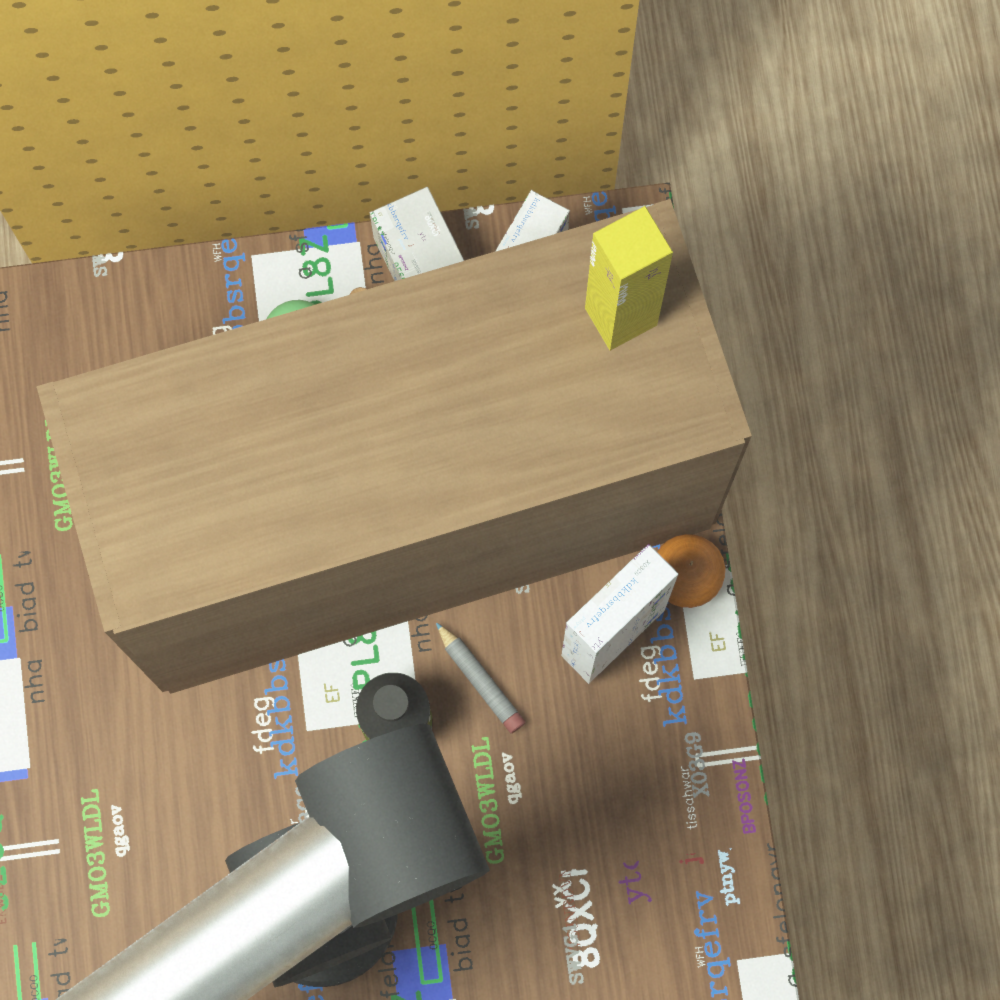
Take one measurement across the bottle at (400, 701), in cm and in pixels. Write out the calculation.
Real span ~ 6.3 cm
Edges: (356, 710), (427, 697)
Span in the image = sqrt((427 - 356)**2 + (710 - 697)**2) = 72 px
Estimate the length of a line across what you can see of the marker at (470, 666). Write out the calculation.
Real span ~ 12.2 cm
Edges: (436, 623), (518, 728)
Span in the image = sqrt((518 - 436)**2 + (728 - 623)**2) = 133 px
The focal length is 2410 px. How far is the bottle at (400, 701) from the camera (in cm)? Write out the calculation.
Distance = focal length * real span / span in the image = 2410 * 6.3 / 72 = 210.9 cm
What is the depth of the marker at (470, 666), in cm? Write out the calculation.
Distance = focal length * real span / span in the image = 2410 * 12.2 / 133 = 221.1 cm
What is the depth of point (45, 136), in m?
2.60
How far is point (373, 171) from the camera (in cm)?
283.0
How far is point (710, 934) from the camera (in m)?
2.15
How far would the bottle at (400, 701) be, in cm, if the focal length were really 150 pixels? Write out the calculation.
Distance = focal length * real span / span in the image = 150 * 6.3 / 72 = 13.1 cm
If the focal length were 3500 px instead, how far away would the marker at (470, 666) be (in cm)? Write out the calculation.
Distance = focal length * real span / span in the image = 3500 * 12.2 / 133 = 321.1 cm
